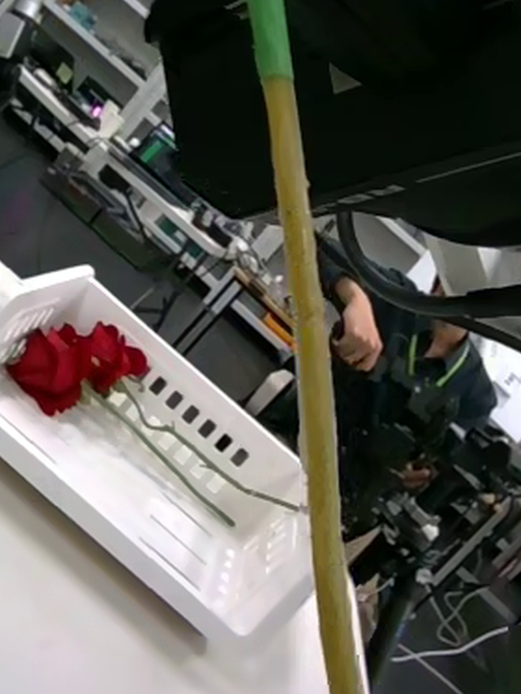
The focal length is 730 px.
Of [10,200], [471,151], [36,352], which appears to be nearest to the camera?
[471,151]

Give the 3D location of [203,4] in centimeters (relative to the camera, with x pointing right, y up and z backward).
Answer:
(-1.1, 6.9, -14.0)

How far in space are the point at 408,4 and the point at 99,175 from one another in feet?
17.529

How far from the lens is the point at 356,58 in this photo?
4.78 inches

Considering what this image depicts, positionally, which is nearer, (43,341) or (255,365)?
(43,341)

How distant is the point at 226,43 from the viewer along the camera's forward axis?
0.142 metres

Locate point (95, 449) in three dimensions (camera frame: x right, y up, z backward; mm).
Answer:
(-169, -104, -758)

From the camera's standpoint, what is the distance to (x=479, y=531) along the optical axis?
4.212 m

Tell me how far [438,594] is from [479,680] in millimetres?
579

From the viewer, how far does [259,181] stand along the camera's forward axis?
14.5 cm

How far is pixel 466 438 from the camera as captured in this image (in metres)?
1.131

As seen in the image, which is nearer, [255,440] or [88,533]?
[88,533]

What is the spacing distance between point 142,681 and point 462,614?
3.732m

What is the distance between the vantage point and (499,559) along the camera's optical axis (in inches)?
192.34

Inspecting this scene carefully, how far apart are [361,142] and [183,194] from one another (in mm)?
3183

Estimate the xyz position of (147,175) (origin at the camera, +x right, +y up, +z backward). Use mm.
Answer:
(-498, 759, -3158)

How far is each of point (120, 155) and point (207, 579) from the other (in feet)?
8.784

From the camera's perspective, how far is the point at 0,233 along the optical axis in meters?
3.497

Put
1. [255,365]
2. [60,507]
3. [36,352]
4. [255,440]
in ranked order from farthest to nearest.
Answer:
[255,365] → [255,440] → [36,352] → [60,507]

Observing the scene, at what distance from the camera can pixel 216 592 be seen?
2.346 feet

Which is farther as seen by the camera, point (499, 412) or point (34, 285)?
point (499, 412)

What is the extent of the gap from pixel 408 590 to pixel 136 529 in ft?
2.030

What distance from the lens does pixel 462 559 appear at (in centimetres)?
426.3
